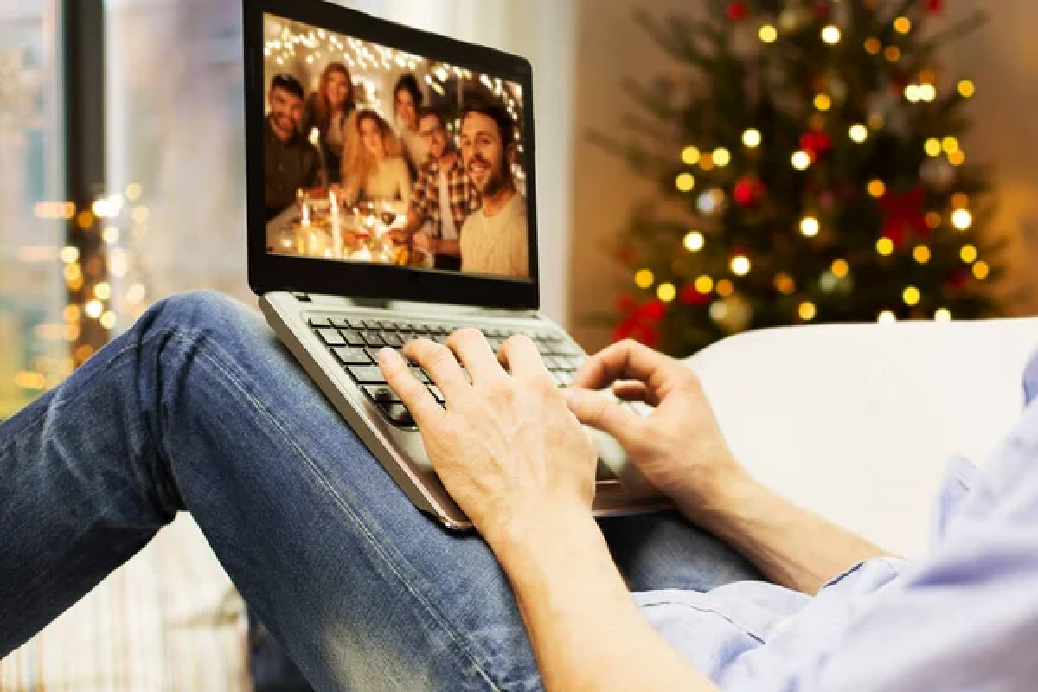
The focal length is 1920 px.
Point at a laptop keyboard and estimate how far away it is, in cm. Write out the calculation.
Pixel: (397, 333)
Endpoints: (320, 339), (576, 367)
Size in pixels = sqrt((576 - 320)^2 + (367 - 339)^2) = 258 px
True size: about 22.3 cm
Depth = focal length * true size / size in pixels = 1920 * 22.3 / 258 = 166.0 cm
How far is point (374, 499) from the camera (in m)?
1.521
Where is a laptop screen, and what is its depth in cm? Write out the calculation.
Pixel: (390, 158)
Endpoints: (265, 85), (528, 237)
Size in pixels = sqrt((528 - 265)^2 + (237 - 85)^2) = 304 px
True size: about 29.1 cm
Depth = focal length * true size / size in pixels = 1920 * 29.1 / 304 = 183.8 cm
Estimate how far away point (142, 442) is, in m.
1.628
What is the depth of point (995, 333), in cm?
201.7
